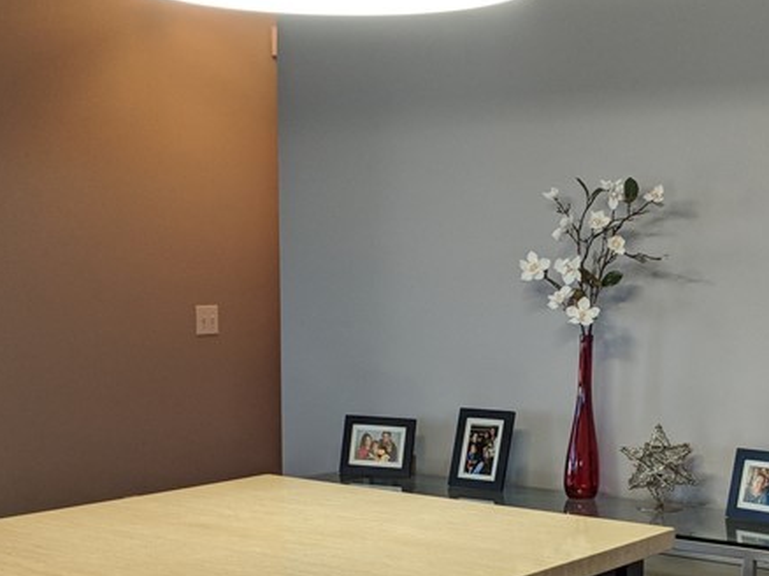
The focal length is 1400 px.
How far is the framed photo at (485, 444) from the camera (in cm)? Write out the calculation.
Edge pixels: (487, 409), (475, 488)
Actual span ~ 21.6 cm
Span in the image = sqrt((487 - 475)**2 + (488 - 409)**2) = 80 px
Depth = focal length * actual span / span in the image = 1400 * 21.6 / 80 = 378.0 cm
